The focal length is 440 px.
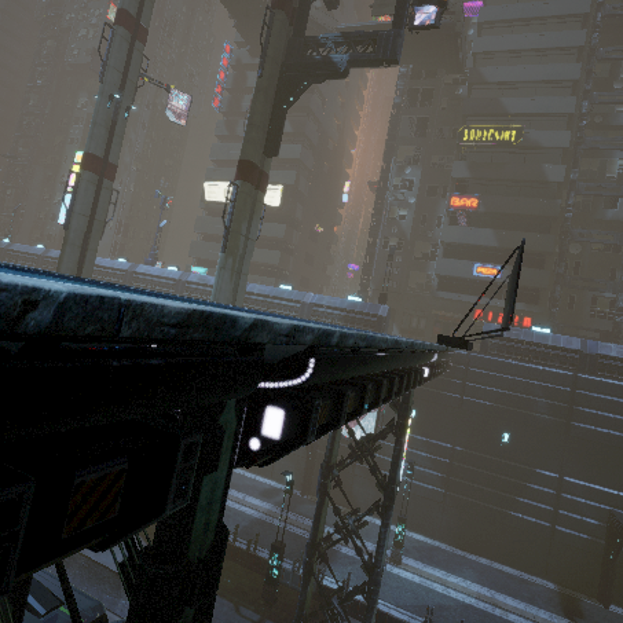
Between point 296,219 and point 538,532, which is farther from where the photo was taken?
point 296,219

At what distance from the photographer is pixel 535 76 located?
3744cm

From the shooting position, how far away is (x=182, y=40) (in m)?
66.3

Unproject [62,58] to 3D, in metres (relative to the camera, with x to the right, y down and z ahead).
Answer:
(-39.50, -40.18, 66.88)

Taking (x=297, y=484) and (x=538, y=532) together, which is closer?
(x=538, y=532)

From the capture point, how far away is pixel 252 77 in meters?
50.6

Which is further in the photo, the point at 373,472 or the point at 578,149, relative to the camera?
the point at 578,149

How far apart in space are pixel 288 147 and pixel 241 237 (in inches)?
1189

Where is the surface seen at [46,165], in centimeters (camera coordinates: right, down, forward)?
(-4099, -2259, 6610)

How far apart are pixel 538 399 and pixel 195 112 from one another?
6857cm

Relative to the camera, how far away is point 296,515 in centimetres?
2830

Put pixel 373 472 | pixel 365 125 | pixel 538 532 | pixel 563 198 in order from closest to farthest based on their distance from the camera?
1. pixel 373 472
2. pixel 538 532
3. pixel 563 198
4. pixel 365 125

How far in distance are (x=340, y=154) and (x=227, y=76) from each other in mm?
17229

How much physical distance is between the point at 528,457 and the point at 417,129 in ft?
101

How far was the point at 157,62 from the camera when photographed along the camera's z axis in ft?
201

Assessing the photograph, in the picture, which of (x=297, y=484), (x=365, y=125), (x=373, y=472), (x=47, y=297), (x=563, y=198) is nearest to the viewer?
(x=47, y=297)

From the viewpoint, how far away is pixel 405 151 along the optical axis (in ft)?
140

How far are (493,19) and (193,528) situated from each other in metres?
48.6

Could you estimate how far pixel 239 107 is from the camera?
50.8m

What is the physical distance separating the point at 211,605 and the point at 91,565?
18968 millimetres

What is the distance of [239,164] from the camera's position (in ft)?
69.8

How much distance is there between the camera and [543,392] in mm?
27025

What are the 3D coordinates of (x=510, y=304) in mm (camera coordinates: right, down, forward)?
(4992, -201, 11108)
